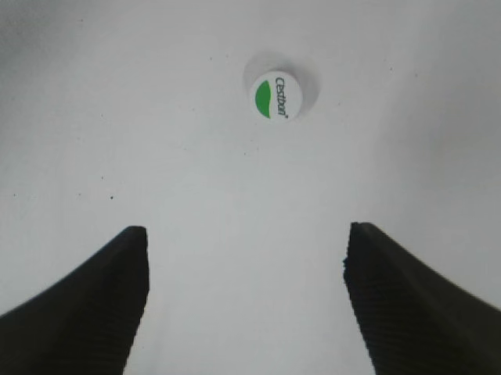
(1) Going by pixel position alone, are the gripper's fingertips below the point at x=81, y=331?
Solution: No
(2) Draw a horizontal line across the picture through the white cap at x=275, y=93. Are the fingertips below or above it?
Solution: Below
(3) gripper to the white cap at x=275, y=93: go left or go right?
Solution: Right
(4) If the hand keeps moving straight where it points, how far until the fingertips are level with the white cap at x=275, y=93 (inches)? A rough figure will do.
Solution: About 4 in
